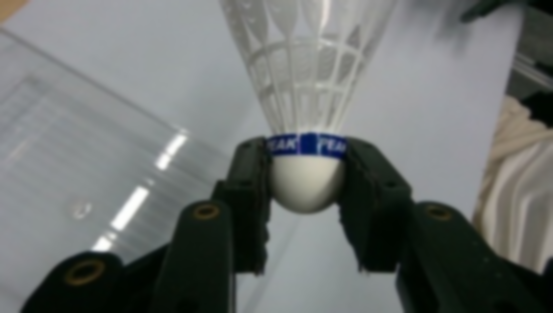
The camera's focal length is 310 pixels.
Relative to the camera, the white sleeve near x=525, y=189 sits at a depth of 34.4 cm.
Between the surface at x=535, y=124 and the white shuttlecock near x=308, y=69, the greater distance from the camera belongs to the surface at x=535, y=124.
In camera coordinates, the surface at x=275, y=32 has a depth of 8.3 cm.
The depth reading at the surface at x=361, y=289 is 26.0 cm.
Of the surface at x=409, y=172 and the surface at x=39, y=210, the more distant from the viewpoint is the surface at x=409, y=172.
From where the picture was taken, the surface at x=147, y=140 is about 27.8 cm away.
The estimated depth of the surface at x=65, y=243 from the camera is 23.9 cm.
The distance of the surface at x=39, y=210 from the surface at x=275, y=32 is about 26.2 cm.
